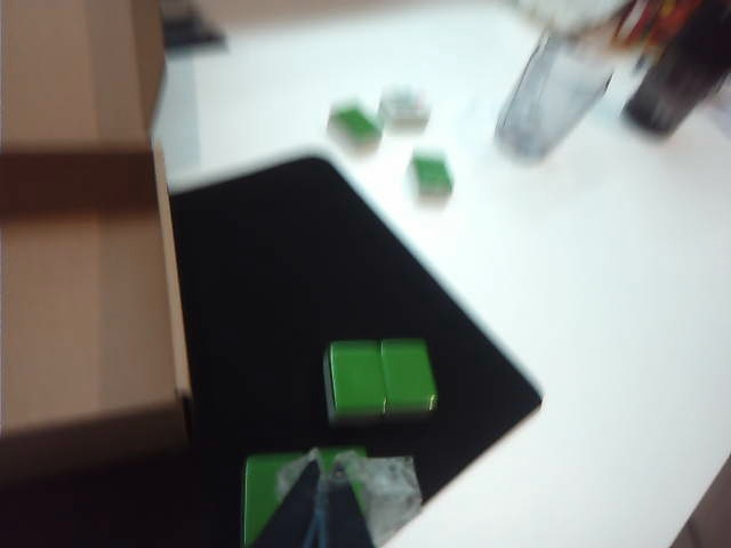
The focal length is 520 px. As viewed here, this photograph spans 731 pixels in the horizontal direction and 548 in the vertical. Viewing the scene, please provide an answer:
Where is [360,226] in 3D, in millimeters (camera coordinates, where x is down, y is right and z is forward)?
(-40, -12, 429)

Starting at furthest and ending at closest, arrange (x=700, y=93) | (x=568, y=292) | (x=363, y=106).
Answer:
(x=700, y=93)
(x=363, y=106)
(x=568, y=292)

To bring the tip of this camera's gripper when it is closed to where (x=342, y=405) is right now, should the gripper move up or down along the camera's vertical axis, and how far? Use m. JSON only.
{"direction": "down", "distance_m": 0.039}

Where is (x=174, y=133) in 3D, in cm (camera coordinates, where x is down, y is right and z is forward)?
(-11.9, -16.8, 43.6)

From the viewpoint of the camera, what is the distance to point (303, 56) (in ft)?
1.840

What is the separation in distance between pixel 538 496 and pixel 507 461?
27mm

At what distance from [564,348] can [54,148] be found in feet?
1.255

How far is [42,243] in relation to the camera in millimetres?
337

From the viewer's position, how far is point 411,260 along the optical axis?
1.384 ft

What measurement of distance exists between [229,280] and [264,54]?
11.70 inches

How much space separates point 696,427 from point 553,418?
0.416 ft

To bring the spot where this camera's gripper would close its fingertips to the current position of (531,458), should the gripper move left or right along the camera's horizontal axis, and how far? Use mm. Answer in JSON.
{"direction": "right", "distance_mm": 114}

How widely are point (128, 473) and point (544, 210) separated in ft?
1.373

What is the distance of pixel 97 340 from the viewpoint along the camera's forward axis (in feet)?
1.016

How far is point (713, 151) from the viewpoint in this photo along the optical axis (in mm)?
697

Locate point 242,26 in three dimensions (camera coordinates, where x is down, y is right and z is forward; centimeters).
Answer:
(-26.9, -14.3, 56.3)

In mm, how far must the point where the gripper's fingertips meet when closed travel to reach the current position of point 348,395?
217

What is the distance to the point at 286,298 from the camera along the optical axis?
36.6 centimetres

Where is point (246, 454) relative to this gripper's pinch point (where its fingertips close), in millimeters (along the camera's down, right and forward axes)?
(64, -64, 200)

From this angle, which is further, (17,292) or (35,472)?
(17,292)

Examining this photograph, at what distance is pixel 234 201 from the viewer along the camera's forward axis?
16.01 inches

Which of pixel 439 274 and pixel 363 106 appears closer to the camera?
pixel 439 274

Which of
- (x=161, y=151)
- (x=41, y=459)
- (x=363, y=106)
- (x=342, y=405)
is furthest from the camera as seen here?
(x=363, y=106)

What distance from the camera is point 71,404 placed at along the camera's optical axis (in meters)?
0.285

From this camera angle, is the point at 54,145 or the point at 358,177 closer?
the point at 54,145

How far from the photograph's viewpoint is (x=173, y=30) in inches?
20.54

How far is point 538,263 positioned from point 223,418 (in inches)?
11.88
